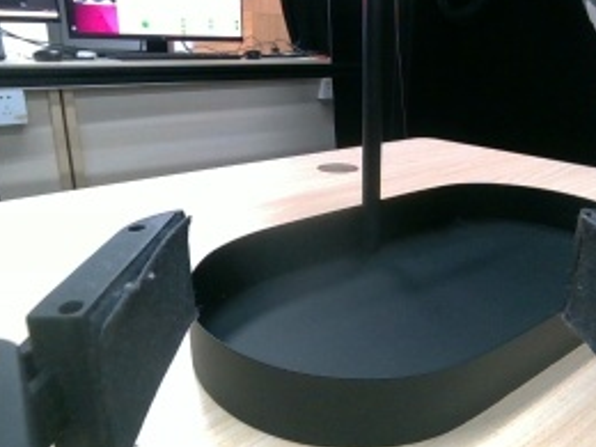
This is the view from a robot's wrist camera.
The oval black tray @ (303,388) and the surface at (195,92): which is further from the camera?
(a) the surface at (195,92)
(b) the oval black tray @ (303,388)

a

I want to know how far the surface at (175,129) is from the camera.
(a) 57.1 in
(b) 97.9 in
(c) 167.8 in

a

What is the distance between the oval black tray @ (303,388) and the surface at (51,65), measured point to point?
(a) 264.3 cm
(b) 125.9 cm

b

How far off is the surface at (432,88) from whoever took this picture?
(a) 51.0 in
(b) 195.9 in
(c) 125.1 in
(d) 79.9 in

a

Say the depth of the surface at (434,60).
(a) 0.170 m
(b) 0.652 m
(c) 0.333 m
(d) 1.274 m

d

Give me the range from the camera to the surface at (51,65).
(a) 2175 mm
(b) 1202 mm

b

